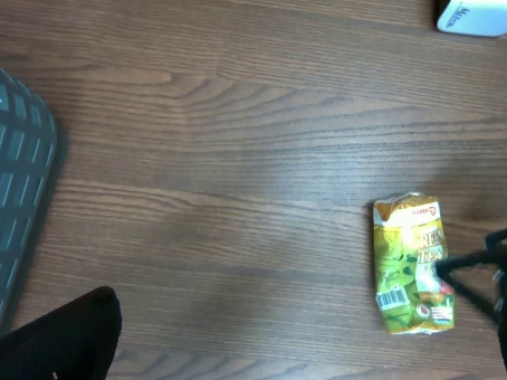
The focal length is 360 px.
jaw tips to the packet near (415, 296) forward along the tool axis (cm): 18.4
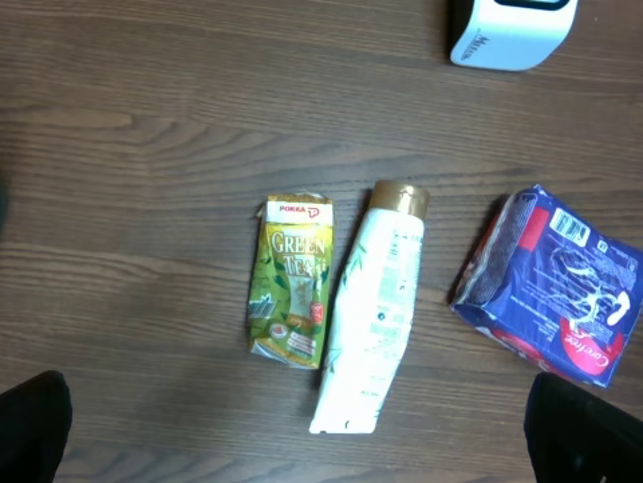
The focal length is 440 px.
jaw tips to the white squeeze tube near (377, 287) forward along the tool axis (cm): 22.9
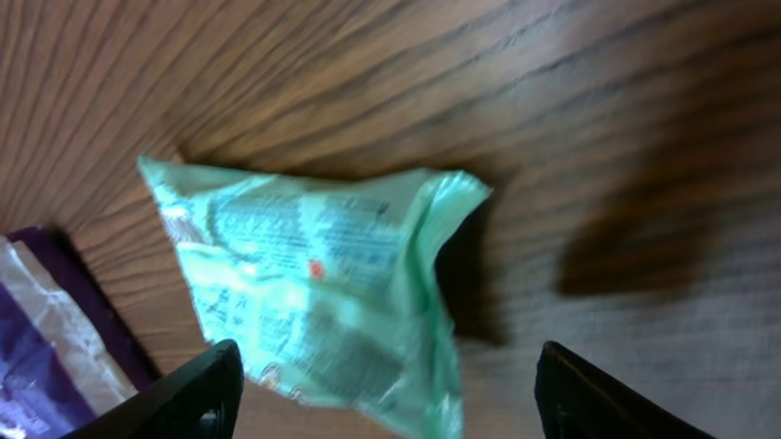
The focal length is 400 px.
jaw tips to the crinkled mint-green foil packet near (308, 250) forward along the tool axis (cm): 3.3
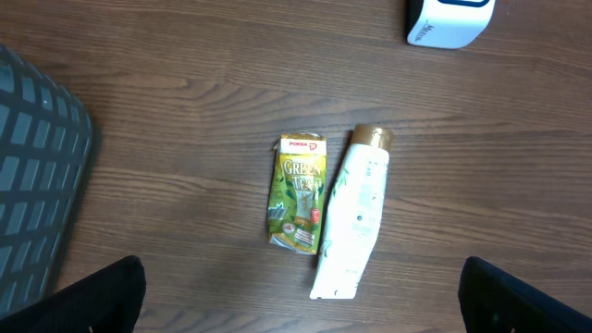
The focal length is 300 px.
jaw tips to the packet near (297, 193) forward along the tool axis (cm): 22.2
